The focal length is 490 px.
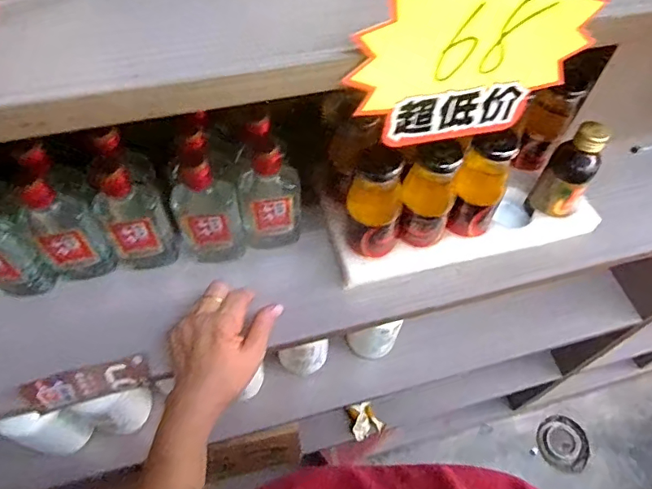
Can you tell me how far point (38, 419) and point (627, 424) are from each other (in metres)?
1.555

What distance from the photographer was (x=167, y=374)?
1.510 ft

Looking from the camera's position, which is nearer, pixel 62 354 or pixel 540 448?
pixel 62 354

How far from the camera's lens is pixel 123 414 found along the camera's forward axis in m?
0.672

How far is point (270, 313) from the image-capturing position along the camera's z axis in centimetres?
47.0

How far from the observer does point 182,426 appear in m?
0.422

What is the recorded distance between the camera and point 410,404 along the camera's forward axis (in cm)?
104.4

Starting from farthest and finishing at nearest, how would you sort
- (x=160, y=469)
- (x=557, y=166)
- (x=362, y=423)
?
1. (x=362, y=423)
2. (x=557, y=166)
3. (x=160, y=469)

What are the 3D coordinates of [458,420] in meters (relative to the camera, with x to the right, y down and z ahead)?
(0.368, 0.487, 1.365)

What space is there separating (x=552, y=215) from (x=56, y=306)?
1.775 ft

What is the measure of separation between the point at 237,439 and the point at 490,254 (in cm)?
47.7

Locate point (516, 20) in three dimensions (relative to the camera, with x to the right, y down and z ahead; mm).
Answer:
(87, -102, 225)

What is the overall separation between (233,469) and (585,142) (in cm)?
65.2

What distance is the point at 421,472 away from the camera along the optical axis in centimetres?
34.8

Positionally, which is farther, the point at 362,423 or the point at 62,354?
the point at 362,423

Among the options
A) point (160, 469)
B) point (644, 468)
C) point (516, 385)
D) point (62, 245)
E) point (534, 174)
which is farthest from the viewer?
point (644, 468)

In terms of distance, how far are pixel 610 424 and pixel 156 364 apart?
146.1 cm

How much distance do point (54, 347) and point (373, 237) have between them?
0.366 m

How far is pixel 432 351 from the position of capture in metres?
0.825

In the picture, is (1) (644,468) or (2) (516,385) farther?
(1) (644,468)

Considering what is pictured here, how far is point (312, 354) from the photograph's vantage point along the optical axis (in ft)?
2.342

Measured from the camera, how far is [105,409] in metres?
0.630

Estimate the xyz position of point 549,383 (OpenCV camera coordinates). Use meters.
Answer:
(0.538, 0.335, 1.184)
